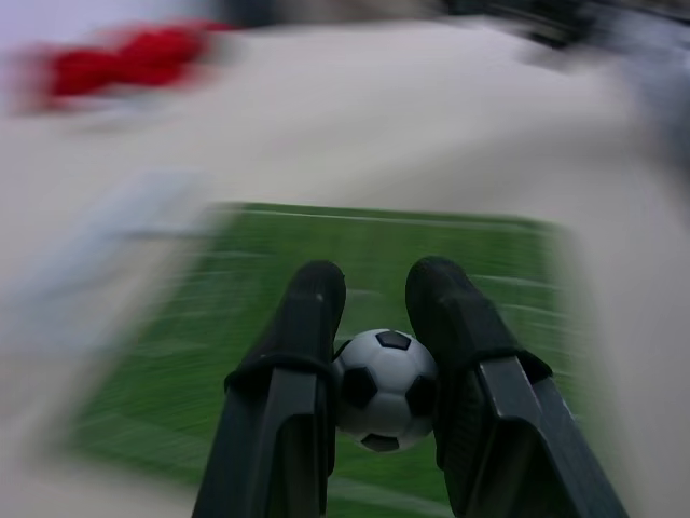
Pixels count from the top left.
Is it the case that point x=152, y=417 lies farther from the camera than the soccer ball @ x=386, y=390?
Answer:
yes
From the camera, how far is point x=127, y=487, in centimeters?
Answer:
16.9 centimeters
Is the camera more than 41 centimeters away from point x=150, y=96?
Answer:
yes
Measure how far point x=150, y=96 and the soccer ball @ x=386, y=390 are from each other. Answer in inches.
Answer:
23.9 inches
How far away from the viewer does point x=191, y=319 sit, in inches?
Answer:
9.4 inches
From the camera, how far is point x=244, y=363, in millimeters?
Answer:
65 millimeters
